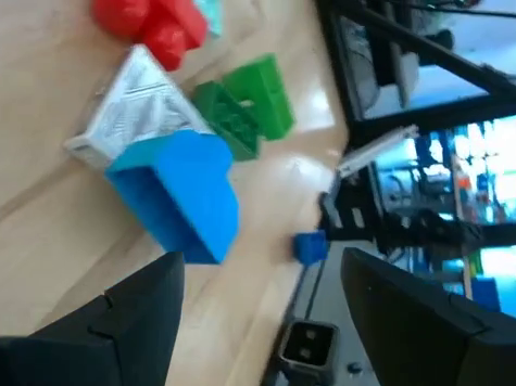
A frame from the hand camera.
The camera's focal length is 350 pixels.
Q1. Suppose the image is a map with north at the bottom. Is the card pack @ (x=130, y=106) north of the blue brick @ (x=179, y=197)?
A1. No

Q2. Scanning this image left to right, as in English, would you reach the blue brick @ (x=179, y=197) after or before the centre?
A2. Before

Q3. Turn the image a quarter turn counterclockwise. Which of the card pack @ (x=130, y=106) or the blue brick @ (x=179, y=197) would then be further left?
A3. The card pack

